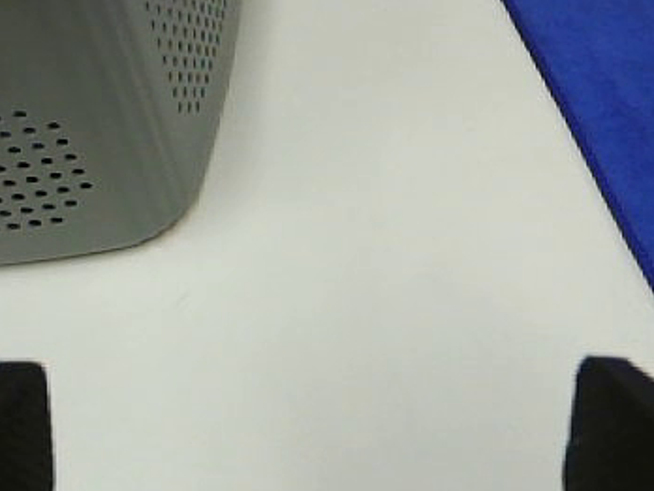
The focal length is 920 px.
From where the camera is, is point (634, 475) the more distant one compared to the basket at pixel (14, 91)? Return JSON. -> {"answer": false}
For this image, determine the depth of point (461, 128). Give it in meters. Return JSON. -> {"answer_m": 0.486}
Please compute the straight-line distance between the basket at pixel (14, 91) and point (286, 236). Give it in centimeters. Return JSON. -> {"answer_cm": 15.3}
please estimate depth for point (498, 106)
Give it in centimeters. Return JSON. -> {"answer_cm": 49.2}
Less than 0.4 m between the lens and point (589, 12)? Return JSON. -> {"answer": false}
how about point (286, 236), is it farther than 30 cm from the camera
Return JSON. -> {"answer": true}
